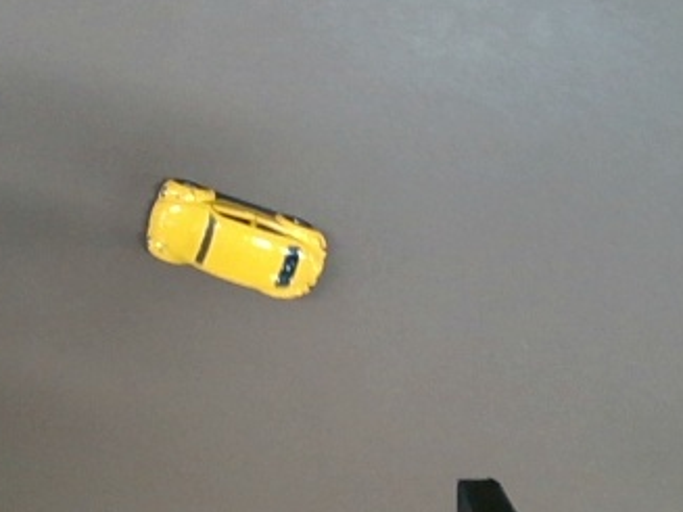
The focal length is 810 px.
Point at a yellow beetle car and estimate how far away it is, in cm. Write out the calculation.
Pixel: (257, 247)
Edge pixels: (150, 212), (322, 270)
Size in pixels = sqrt((322 - 150)^2 + (270 - 212)^2) = 182 px
True size: about 10.5 cm
Distance from the camera = focal length * true size / size in pixels = 810 * 10.5 / 182 = 46.7 cm
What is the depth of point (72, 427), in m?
0.530
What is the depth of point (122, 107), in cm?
48.9
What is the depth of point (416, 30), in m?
0.472
